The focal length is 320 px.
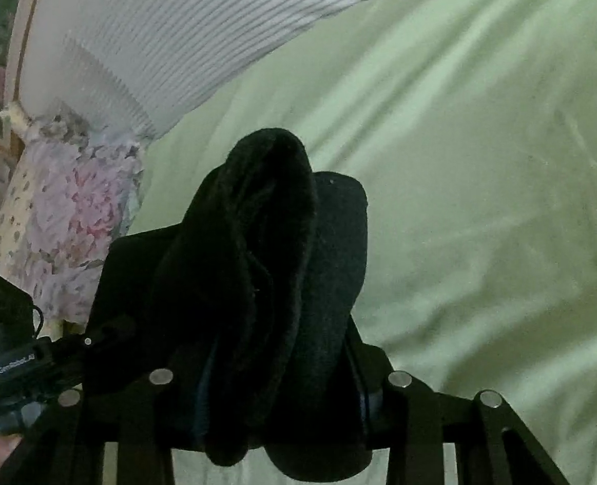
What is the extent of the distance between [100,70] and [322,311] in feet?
1.69

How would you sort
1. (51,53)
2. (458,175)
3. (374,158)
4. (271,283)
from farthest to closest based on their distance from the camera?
(51,53), (374,158), (458,175), (271,283)

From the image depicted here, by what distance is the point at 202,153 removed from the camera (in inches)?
15.85

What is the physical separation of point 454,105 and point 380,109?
63mm

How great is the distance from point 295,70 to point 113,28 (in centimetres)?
26.9

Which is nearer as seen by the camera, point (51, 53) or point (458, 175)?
point (458, 175)

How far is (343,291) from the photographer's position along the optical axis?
4.56 inches

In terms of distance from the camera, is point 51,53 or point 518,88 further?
point 51,53

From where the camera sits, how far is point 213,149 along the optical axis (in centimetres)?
38.5

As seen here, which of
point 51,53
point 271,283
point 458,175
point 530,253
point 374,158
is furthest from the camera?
point 51,53

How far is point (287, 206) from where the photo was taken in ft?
0.37

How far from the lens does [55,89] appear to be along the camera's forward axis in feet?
1.33

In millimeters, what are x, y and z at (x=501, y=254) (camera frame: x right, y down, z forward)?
(120, 7, 159)

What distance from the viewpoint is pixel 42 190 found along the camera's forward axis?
0.48 meters

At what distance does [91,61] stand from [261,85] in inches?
11.57

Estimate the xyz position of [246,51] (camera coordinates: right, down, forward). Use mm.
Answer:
(-66, -253, 363)

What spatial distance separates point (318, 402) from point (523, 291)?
13.0 centimetres

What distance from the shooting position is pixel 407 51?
0.766 ft

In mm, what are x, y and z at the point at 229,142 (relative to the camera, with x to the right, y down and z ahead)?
(-83, -121, 365)

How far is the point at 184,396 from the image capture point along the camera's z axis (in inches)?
2.94

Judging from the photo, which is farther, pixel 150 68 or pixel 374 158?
pixel 150 68

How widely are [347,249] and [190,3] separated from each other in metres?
0.37

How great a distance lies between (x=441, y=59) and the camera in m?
0.21
